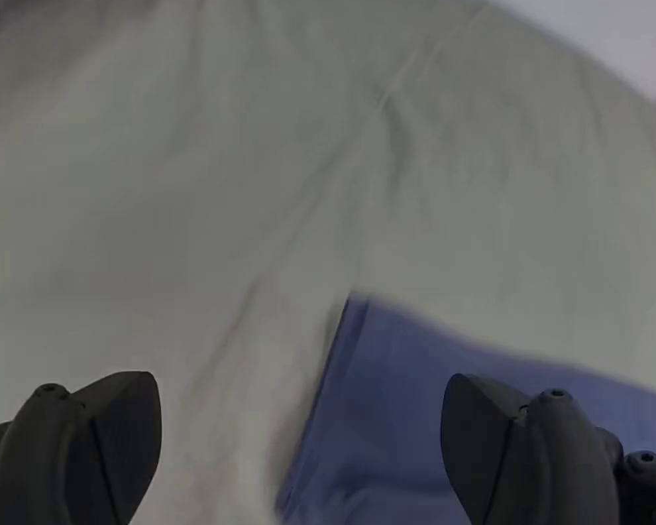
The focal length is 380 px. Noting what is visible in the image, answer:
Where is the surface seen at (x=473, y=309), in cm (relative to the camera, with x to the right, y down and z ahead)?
(11.1, 3.8, 27.6)

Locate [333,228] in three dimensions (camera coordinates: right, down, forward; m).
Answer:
(0.004, -0.025, 0.282)

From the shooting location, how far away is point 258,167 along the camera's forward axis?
0.960 feet

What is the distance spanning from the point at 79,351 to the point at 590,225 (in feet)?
1.612

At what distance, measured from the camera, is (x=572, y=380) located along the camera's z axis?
0.865 feet

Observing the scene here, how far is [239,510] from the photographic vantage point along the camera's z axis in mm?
176

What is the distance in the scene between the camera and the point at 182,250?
24.3cm

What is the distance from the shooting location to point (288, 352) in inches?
9.02

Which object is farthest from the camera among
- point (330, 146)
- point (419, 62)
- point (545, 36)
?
point (545, 36)

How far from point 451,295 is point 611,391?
0.184 metres

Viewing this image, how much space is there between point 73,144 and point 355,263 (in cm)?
25.3

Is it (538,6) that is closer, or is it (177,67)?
(177,67)

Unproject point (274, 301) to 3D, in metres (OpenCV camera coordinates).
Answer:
(-0.034, 0.026, 0.243)

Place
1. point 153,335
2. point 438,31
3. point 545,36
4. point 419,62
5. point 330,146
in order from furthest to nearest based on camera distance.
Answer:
point 545,36 → point 438,31 → point 419,62 → point 330,146 → point 153,335

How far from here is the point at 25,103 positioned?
262 mm

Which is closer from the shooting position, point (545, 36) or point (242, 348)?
point (242, 348)

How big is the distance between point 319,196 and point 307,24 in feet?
0.972

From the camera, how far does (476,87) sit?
0.450m

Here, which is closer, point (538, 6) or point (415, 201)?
point (415, 201)

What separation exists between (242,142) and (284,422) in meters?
0.221

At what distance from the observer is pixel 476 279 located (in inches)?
11.47

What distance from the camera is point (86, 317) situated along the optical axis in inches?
8.00

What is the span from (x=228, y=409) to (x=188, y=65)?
332 mm
